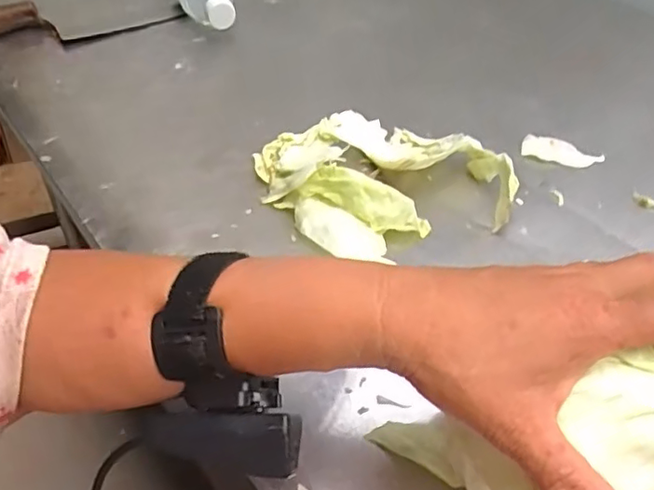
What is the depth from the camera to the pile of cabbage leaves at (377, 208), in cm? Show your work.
Edges: (254, 165), (510, 219)
Real span across the line of sight ~ 22.9 cm
Apparent span = sqrt((510 - 254)**2 + (219 - 165)**2) = 262 px
Focal length ~ 590 px
Distance from the camera = focal length * real span / apparent span = 590 * 22.9 / 262 = 51.6 cm
